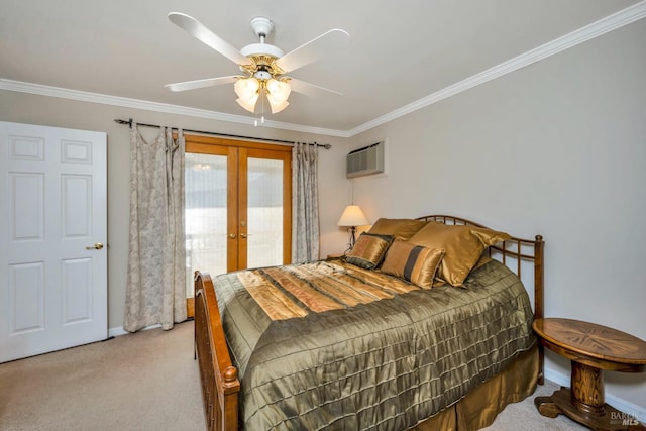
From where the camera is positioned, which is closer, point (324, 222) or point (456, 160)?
point (456, 160)

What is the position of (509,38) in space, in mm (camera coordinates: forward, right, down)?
(2008, 1322, -1254)

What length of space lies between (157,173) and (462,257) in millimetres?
3187

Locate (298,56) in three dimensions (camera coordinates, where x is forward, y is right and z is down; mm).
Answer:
(1503, -131, -847)

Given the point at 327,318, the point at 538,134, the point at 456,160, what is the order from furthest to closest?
the point at 456,160 > the point at 538,134 > the point at 327,318

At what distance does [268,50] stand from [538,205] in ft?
7.35

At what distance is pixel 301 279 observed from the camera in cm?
220

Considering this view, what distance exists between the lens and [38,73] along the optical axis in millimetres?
2477

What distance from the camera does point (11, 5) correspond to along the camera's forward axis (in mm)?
1670

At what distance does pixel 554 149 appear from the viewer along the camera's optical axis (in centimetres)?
211

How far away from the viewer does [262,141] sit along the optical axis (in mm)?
3816

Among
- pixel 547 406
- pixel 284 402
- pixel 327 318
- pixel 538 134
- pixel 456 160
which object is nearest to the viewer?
pixel 284 402

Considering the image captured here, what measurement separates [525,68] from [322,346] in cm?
259

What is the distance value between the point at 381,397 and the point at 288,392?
1.57 ft

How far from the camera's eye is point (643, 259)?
173 cm

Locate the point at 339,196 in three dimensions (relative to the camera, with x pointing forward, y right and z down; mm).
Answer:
(4395, 259, -298)

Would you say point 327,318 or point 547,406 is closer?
point 327,318

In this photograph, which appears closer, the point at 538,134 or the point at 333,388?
the point at 333,388

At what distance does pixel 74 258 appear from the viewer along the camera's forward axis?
280cm

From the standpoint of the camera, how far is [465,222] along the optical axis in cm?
270

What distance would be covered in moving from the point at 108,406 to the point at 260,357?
1682 millimetres

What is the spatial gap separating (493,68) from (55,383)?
4.39m

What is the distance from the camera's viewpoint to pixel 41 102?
2.78 m
